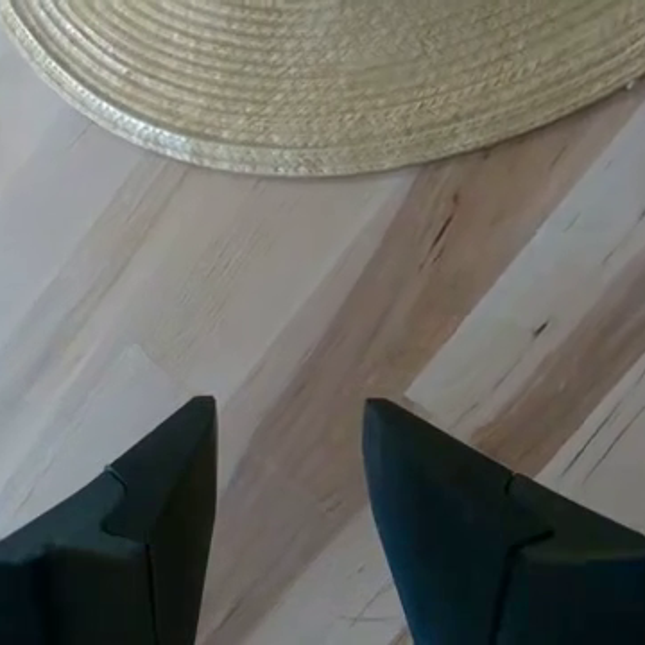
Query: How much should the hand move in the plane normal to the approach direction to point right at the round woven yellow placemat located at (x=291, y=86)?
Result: right 0.005 metres, then up 0.066 metres
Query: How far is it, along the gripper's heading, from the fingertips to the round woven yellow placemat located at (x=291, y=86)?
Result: roughly 0.125 metres
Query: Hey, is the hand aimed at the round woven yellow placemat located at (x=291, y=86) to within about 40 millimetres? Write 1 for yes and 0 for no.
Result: 0
